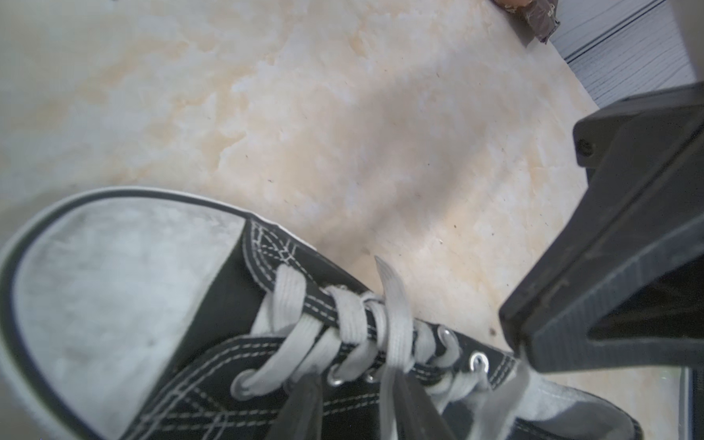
Give the 3D distance separating point (587, 60) and point (546, 254). In centimeters, please.
roughly 52.6 cm

Is point (587, 60) nearer to the camera than point (57, 342), or the other way round?
point (57, 342)

Depth of point (408, 130) from the viewer (centimeters)?
roughly 20.3 cm

i need the depth for point (250, 158)
In centimeters, please.
roughly 14.1 cm

